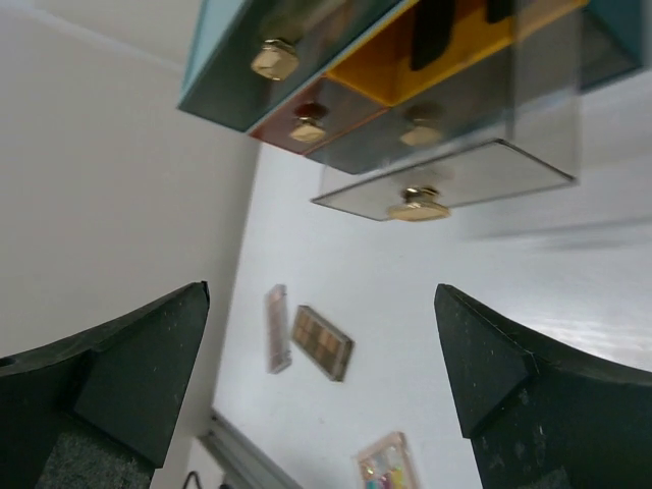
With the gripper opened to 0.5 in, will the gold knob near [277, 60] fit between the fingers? No
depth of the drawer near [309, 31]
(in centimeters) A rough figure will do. Approximately 28 cm
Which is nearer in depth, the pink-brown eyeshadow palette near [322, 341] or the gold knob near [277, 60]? The gold knob
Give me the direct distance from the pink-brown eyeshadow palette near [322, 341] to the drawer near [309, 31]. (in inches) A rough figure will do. Approximately 14 in
